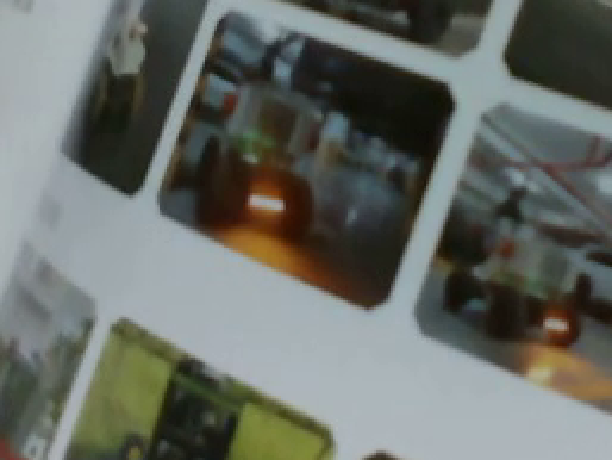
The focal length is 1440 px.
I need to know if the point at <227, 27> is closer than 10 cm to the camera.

nope

